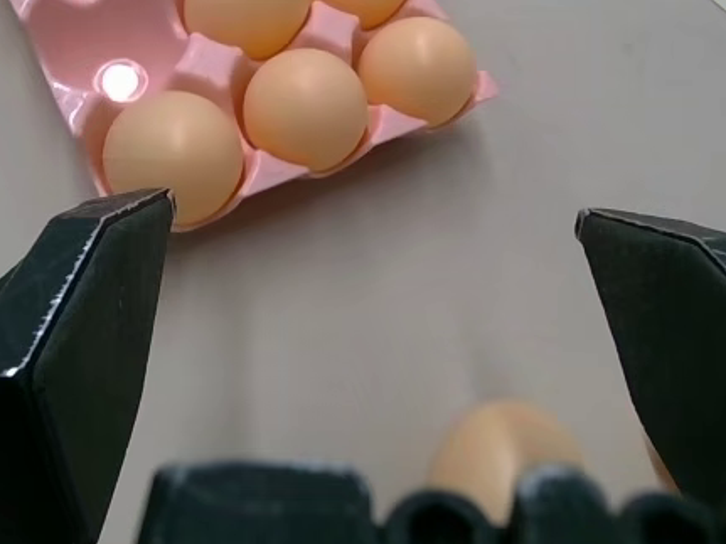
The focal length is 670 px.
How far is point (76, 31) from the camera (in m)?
0.209
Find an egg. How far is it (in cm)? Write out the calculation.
Pixel: (176, 144)
Endpoints: (115, 123), (238, 184)
Apparent span = √((238 - 115)² + (184 - 123)²) = 137 px
Physical span ≈ 3.9 cm
Distance from the camera = focal length · physical span / apparent span = 670 · 3.9 / 137 = 19.1 cm
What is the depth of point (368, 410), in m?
0.182
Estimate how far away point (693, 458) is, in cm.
7.5
